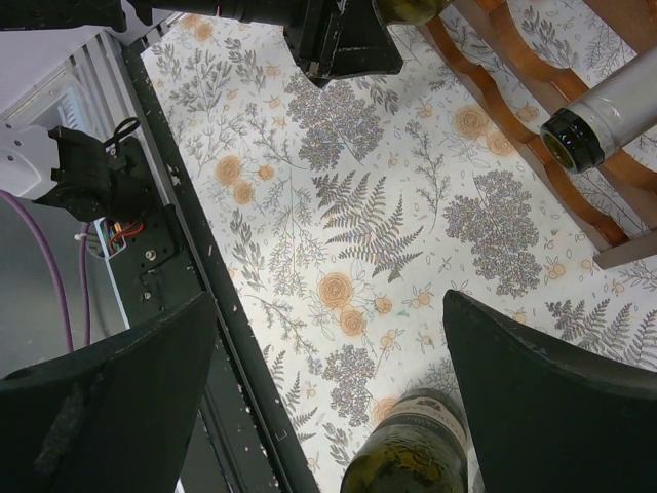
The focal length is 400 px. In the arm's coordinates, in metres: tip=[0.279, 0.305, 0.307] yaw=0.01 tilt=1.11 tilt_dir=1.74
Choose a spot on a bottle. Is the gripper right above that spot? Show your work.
Bottle: pixel (601, 122)
Where the gripper would land: (416, 324)
Gap right in the picture ~ 0.106 m
Gap up in the picture ~ 0.069 m
Picture right, in the arm's axes = (cos(yaw), sin(yaw)) = (cos(0.01), sin(0.01)) = (1.000, 0.010)
Picture up, in the arm's axes = (-sin(yaw), cos(yaw)) = (-0.010, 1.000)
Move = gap right * picture right + gap up * picture up = 0.106 * (1.000, 0.010) + 0.069 * (-0.010, 1.000) = (0.105, 0.070) m
Target = tip + move = (0.279, 0.305) + (0.105, 0.070) = (0.384, 0.375) m
Length of the move = sqrt(0.105**2 + 0.070**2) = 0.126 m
Lined up (within 0.02 m)? 0.126 >= 0.02, so no
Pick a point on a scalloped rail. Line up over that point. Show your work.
Scalloped rail: pixel (473, 74)
Where the gripper would land: (416, 324)
Gap right in the picture ~ 0.076 m
Gap up in the picture ~ 0.244 m
Picture right, in the arm's axes = (cos(yaw), sin(yaw)) = (cos(0.01), sin(0.01)) = (1.000, 0.010)
Picture up, in the arm's axes = (-sin(yaw), cos(yaw)) = (-0.010, 1.000)
Move = gap right * picture right + gap up * picture up = 0.076 * (1.000, 0.010) + 0.244 * (-0.010, 1.000) = (0.074, 0.245) m
Target = tip + move = (0.279, 0.305) + (0.074, 0.245) = (0.353, 0.550) m
Length of the move = sqrt(0.074**2 + 0.245**2) = 0.256 m
Lined up before the move (within 0.02 m)? 0.256 >= 0.02, so no
